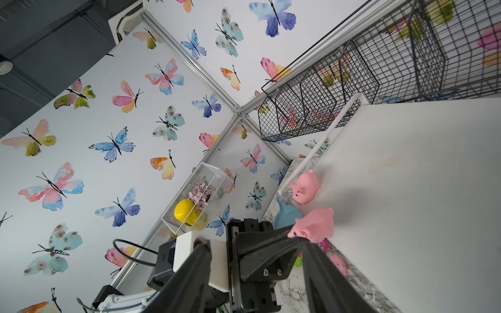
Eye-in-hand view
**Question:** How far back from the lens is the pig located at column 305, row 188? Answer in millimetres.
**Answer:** about 249mm

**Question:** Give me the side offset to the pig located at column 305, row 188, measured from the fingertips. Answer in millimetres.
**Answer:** 74mm to the right

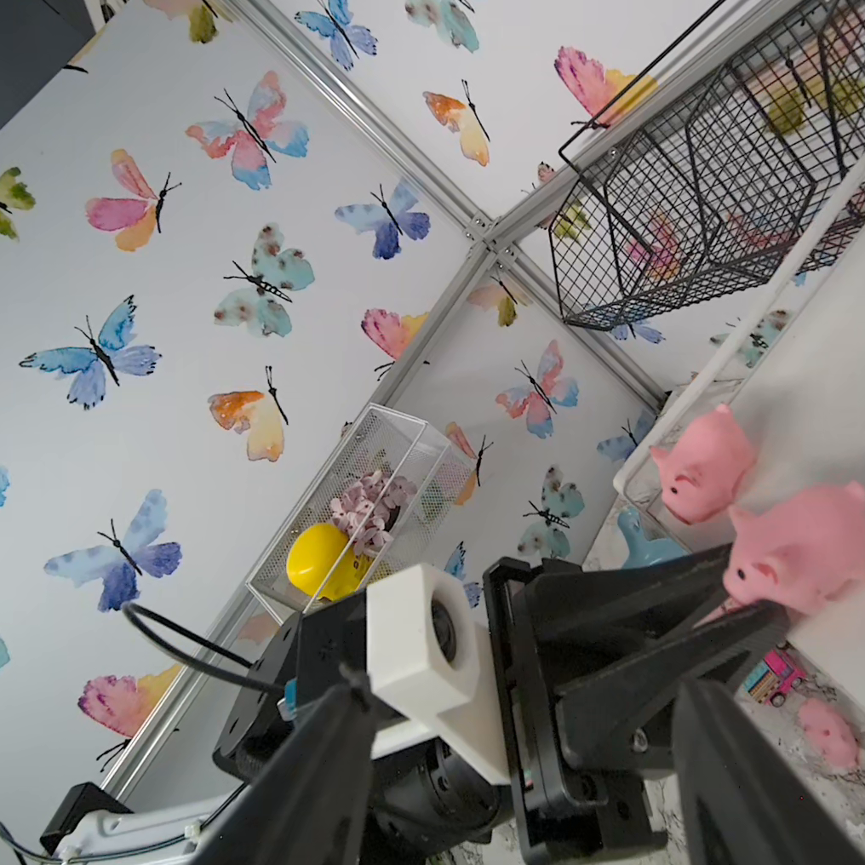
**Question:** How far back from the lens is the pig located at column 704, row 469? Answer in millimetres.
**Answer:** about 239mm

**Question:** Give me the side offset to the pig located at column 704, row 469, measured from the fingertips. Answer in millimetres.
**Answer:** 81mm to the right

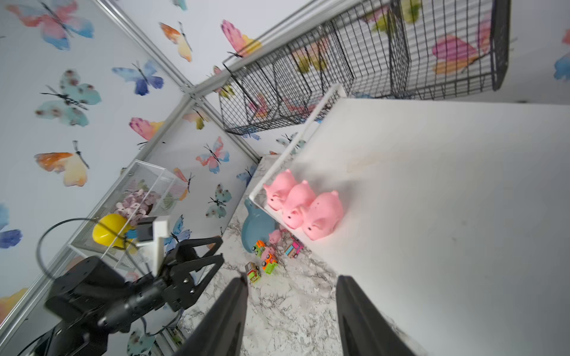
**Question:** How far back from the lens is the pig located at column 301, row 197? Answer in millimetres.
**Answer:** about 212mm

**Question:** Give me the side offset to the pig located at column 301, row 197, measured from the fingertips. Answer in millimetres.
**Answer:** 15mm to the right

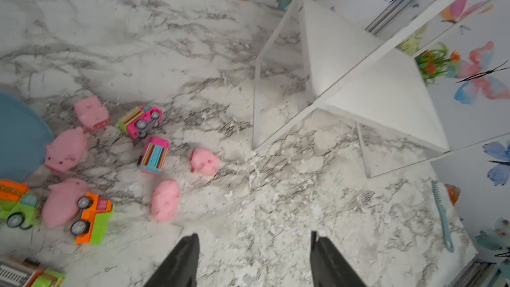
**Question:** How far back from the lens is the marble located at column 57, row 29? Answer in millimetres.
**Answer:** about 318mm

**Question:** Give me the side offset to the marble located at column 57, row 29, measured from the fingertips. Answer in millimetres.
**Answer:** 283mm to the left

